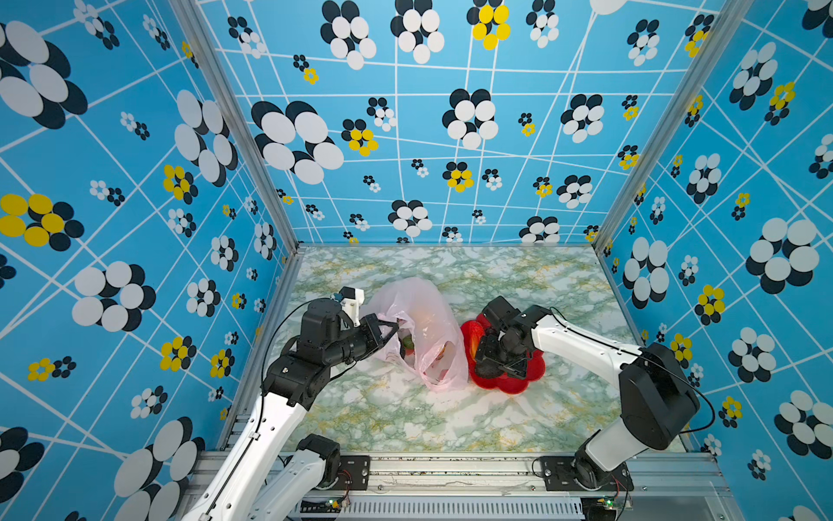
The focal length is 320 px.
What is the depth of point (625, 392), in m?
0.462
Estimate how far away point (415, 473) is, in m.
0.768
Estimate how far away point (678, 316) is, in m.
0.872
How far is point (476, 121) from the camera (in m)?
0.914
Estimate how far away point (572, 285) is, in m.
1.107
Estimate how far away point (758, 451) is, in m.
0.670
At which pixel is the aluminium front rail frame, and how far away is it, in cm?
(402, 487), 74.0 cm
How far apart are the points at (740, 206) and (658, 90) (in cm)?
36.6
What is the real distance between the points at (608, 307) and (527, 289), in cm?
26.2
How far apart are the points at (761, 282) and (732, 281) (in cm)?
6.0
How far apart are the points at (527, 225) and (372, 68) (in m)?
0.736
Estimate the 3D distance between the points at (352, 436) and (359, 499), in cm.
13.7
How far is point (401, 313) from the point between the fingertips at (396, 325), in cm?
7.0
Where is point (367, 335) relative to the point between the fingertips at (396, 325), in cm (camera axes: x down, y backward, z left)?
0.5, 9.1, 4.8
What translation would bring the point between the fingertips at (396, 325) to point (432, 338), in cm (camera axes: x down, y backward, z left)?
5.3, -12.0, -8.2
